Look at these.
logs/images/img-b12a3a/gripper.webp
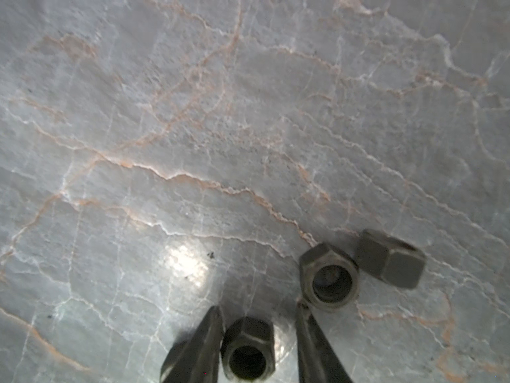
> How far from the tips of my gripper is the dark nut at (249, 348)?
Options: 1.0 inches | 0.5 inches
0.5 inches
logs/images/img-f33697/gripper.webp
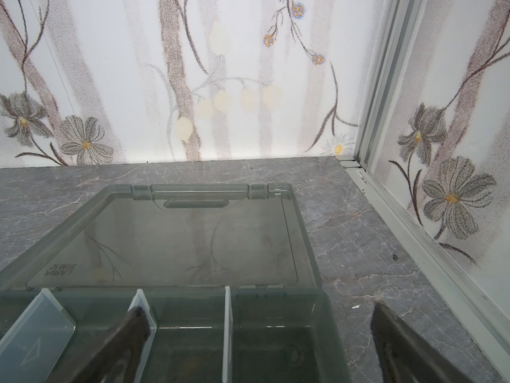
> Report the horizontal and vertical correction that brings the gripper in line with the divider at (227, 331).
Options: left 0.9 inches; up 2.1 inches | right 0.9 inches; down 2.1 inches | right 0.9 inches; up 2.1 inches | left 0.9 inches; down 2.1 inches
left 0.9 inches; down 2.1 inches
